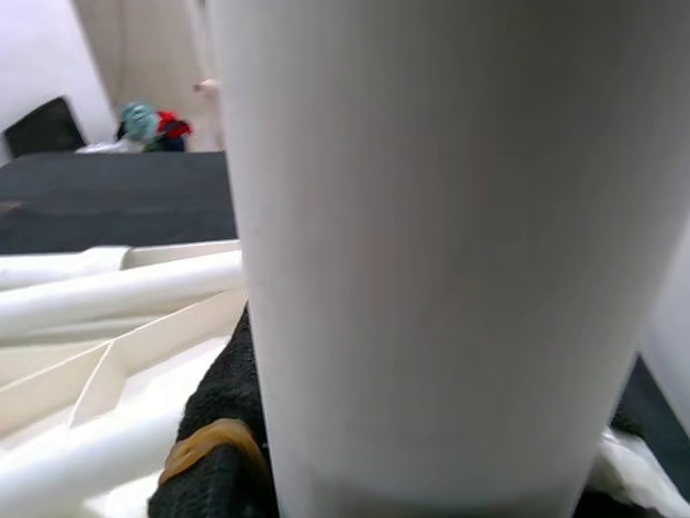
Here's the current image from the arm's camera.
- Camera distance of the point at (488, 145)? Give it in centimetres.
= 4.2
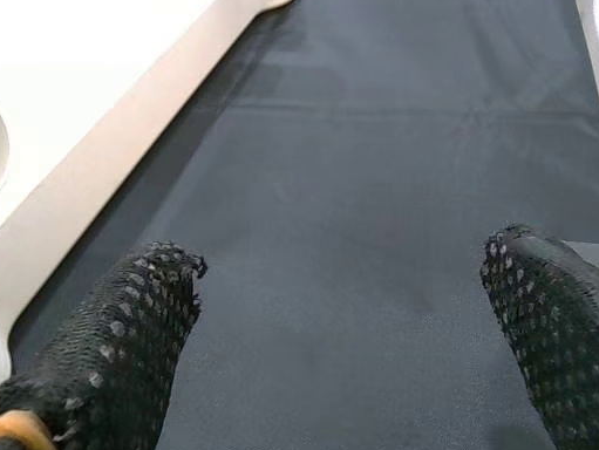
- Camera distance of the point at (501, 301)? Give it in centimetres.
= 9.5
